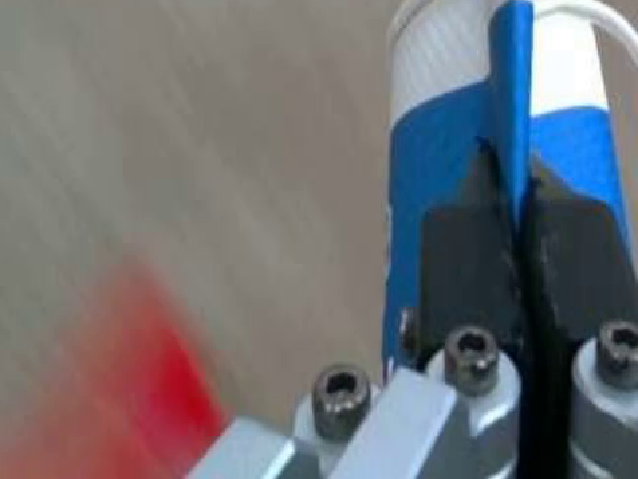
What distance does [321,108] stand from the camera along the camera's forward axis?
411 millimetres

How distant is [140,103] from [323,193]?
0.118 m

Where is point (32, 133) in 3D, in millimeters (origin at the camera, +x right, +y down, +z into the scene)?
(-154, -45, 391)

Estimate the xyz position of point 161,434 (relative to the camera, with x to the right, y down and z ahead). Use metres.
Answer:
(-0.063, 0.061, 0.292)

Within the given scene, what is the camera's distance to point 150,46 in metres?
0.434

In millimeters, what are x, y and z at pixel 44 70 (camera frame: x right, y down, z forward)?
(-159, -76, 418)

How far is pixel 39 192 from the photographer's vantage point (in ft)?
1.214

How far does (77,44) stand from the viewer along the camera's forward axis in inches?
16.94

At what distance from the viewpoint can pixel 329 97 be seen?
16.43 inches

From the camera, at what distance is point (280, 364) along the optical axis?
1.052ft

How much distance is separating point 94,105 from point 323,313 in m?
0.172

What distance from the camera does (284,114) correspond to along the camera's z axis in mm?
407

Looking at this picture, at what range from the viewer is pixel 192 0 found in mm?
461

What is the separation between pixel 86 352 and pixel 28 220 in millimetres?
72

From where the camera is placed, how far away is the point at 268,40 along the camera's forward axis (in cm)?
44.2
